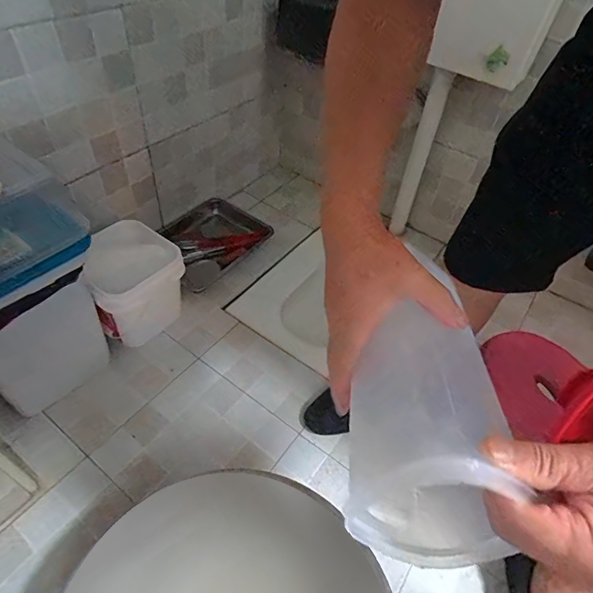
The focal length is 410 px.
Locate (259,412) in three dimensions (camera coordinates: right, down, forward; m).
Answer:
(-0.080, 0.252, 0.903)

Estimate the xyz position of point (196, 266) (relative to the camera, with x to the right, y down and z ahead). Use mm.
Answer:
(-279, -84, 1160)

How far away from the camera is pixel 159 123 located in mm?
1057

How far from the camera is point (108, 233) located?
924 mm

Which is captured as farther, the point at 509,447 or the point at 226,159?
the point at 226,159

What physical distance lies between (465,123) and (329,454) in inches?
35.52

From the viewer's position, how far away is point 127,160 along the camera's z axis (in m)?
1.035

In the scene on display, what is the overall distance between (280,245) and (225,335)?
36.1 cm

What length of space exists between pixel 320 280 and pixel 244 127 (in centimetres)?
59.9

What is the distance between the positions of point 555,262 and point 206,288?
812 mm

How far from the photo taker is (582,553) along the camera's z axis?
0.217 m

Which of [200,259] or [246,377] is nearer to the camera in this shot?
[246,377]

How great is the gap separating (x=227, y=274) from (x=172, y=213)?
33.2 centimetres

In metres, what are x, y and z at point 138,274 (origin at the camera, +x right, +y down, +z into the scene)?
(-0.359, -0.051, 0.945)

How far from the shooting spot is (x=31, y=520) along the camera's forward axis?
708mm

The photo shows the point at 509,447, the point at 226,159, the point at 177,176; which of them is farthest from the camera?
the point at 226,159

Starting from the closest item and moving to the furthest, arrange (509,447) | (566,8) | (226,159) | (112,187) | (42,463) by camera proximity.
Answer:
(509,447) < (42,463) < (566,8) < (112,187) < (226,159)

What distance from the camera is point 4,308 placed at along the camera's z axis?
0.642 meters

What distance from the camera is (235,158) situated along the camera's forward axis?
4.683ft

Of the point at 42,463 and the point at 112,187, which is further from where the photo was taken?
the point at 112,187

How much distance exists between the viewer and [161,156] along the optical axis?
1.141 metres

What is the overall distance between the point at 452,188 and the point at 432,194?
0.057 metres

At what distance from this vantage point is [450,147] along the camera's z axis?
3.692ft
